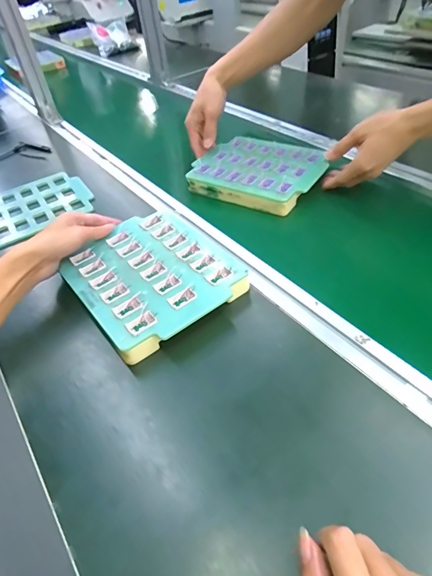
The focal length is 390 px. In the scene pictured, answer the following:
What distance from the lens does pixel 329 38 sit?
108.0 centimetres

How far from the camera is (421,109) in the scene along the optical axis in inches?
20.26

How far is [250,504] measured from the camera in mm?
309

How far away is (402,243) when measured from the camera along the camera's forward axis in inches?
23.00

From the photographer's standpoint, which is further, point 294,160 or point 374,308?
point 294,160

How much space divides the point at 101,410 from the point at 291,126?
0.710 metres

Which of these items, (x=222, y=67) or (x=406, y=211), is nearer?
(x=406, y=211)

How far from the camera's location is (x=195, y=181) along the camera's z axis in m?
0.680

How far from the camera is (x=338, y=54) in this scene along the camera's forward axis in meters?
1.135

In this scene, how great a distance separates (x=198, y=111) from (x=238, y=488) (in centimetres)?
62.4

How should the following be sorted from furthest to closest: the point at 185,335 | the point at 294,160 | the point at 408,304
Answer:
1. the point at 294,160
2. the point at 408,304
3. the point at 185,335

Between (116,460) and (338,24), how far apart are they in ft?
4.028

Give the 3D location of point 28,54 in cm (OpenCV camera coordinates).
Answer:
(-44.6, -55.8, 91.8)

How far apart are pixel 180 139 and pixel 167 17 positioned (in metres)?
0.573

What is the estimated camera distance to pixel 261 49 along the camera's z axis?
2.346 ft

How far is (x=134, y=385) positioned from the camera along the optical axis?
404mm

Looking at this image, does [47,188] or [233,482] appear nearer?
[233,482]

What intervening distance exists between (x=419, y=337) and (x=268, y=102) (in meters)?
0.865

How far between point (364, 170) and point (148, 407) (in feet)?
1.491

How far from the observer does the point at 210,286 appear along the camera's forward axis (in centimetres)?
45.5

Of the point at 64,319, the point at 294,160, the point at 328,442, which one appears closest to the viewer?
the point at 328,442

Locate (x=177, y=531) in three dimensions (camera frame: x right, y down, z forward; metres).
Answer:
(-0.031, 0.192, 0.304)

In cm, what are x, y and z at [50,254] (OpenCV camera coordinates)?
(-20.4, -4.1, 47.4)
